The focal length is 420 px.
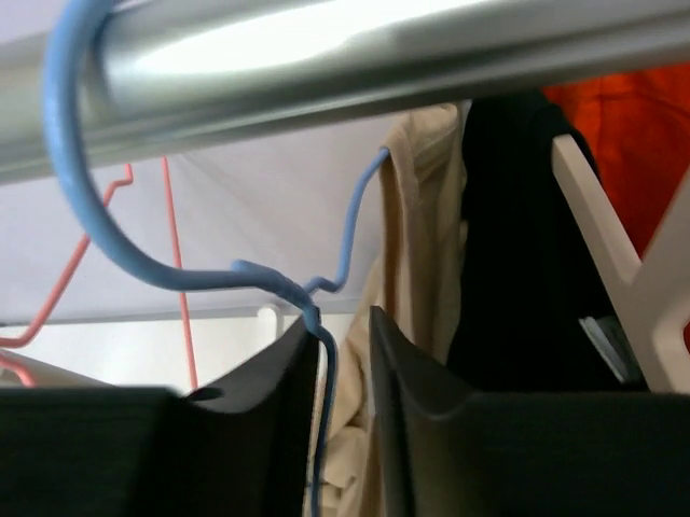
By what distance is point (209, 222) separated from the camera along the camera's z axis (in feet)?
1.50

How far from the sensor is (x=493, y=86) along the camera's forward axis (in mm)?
55

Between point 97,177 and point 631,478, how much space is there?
0.46m

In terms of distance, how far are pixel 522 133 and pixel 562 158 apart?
42 millimetres

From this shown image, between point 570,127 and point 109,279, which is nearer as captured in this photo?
point 570,127

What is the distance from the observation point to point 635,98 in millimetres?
193

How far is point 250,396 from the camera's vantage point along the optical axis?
0.236ft

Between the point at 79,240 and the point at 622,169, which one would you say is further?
the point at 79,240

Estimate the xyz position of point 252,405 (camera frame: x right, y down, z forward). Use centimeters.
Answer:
(-1.5, 2.2, 6.5)

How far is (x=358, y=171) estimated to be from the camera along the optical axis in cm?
37.6

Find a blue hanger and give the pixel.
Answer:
[270,282]

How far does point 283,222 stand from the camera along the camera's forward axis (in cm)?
45.1

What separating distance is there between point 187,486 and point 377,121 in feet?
1.03

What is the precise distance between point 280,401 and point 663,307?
9.7 centimetres

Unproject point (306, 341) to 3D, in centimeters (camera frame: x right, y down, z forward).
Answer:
(-1.2, 2.2, 11.5)

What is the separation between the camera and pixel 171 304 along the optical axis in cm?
66.6

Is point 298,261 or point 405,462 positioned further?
point 298,261

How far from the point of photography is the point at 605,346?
0.18 m

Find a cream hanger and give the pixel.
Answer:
(615, 259)
